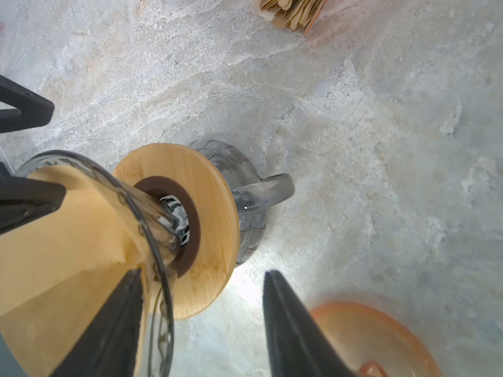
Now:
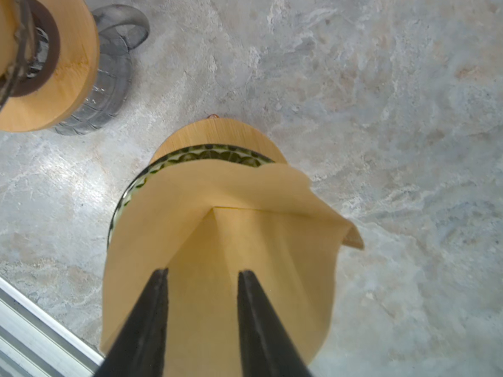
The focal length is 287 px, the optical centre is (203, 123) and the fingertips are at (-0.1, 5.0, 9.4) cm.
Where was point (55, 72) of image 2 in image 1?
[192, 268]
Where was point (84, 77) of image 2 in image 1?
[219, 285]
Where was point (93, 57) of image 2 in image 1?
[230, 263]
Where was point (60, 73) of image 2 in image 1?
[196, 272]
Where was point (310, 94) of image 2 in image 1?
out of view
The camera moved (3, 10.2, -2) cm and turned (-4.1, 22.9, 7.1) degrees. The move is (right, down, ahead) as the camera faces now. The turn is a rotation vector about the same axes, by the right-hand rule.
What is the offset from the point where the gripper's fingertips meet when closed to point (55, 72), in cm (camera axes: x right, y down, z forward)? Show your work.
Same point in image 1: (192, 268)
Lens distortion: small
Corrected for the turn = (192, 268) rotated by (4.1, -22.9, -7.1) degrees = (90, 262)
Parallax in y = 262 - 72 = 190 px
Pixels from centre = 262 - 123 = 139 px
Depth = (focal length * move down - pixels from centre * move ahead) / parallax = (287 * 10.2 - 139 * (-2)) / 190 = (2927.4 - (-278)) / 190 = 3205.4 / 190 = 16.9 cm
Right of the camera ≈ -8.7 cm
Down from the camera ≈ -2.8 cm
Offset = (right, down, depth) - fingertips = (-8.7, -2.8, 16.9) - (-0.1, 5.0, 9.4) = (-8.6, -7.8, 7.5) cm
If I closed now, would that point be between the fingertips? no
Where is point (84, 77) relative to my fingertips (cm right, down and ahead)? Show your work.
Same point in image 1: (219, 285)
Lens distortion: small
Corrected for the turn = (219, 285) rotated by (4.1, -22.9, -7.1) degrees = (122, 269)
Parallax in y = 269 - 77 = 192 px
Pixels from centre = 269 - 123 = 146 px
Depth = (focal length * move down - pixels from centre * move ahead) / parallax = (287 * 10.2 - 146 * (-2)) / 192 = (2927.4 - (-292)) / 192 = 3219.4 / 192 = 16.8 cm
Right of the camera ≈ -7.0 cm
Down from the camera ≈ -2.5 cm
Offset = (right, down, depth) - fingertips = (-7.0, -2.5, 16.8) - (-0.1, 5.0, 9.4) = (-6.9, -7.5, 7.4) cm
If I closed now, would that point be between the fingertips? no
